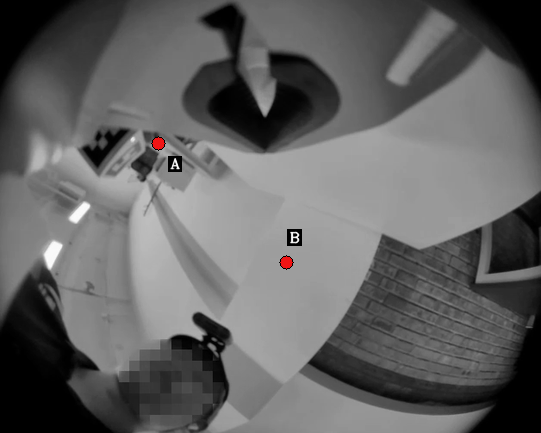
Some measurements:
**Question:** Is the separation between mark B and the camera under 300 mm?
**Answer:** Nope.

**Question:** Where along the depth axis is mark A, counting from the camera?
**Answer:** About 785 mm.

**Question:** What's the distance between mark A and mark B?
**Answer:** About 1289 mm.

